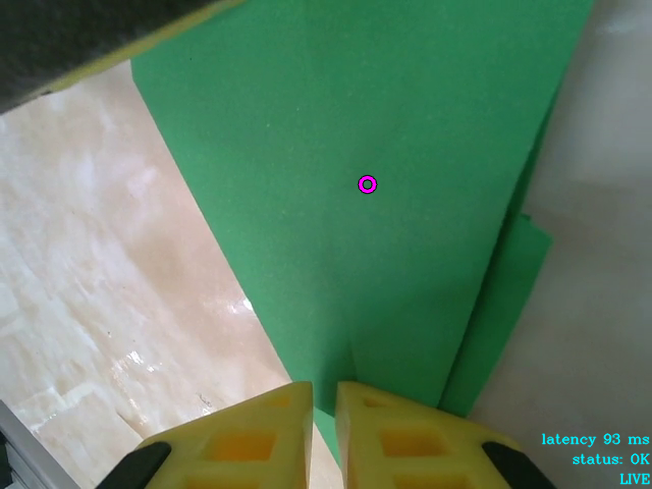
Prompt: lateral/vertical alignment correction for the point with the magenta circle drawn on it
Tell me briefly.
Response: About 7 millimetres right and 52 millimetres up.

